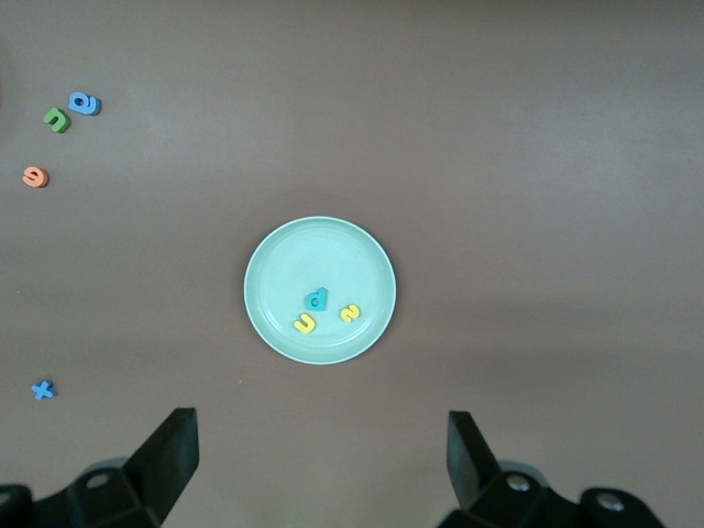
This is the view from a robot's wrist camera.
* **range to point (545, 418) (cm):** 60.9
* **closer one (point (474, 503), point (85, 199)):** point (474, 503)
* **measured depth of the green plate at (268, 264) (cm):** 56.5
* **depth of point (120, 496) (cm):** 10.2
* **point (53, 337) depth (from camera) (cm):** 59.2
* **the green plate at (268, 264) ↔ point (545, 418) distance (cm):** 44.9
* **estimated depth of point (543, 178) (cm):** 55.7
